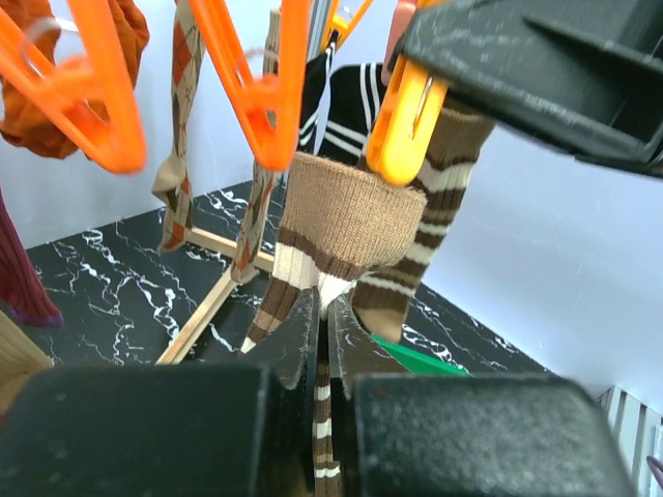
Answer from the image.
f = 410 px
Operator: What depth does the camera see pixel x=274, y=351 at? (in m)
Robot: approximately 0.089 m
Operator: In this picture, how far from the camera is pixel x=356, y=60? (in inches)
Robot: approximately 28.0 in
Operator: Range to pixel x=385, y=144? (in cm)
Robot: approximately 13.1 cm
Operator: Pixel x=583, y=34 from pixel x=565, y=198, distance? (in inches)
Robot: approximately 21.3 in
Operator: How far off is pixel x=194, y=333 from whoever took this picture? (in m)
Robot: approximately 0.500 m
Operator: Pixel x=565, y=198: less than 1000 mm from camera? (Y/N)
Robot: Y
